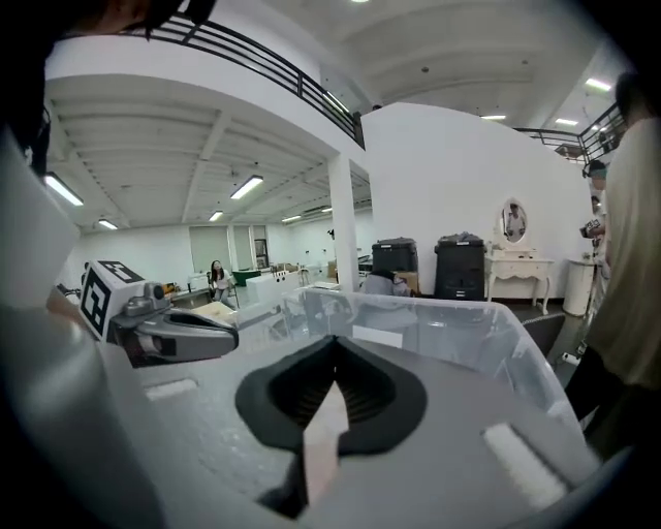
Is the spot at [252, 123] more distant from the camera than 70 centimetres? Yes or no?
yes
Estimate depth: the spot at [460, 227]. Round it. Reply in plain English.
Along the camera's viewing axis, the spot at [460, 227] is 193 centimetres out.
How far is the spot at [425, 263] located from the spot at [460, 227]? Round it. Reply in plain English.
The spot at [425, 263] and the spot at [460, 227] are 78 centimetres apart.
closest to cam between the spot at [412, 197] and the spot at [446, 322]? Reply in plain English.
From the camera's viewpoint, the closer of the spot at [412, 197] and the spot at [446, 322] is the spot at [446, 322].
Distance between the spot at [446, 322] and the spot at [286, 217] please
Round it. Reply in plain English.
Taking depth into account, the spot at [446, 322] and the spot at [286, 217] are 544 centimetres apart.
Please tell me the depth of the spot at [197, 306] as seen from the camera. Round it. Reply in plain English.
From where the picture was taken, the spot at [197, 306] is about 241 centimetres away.
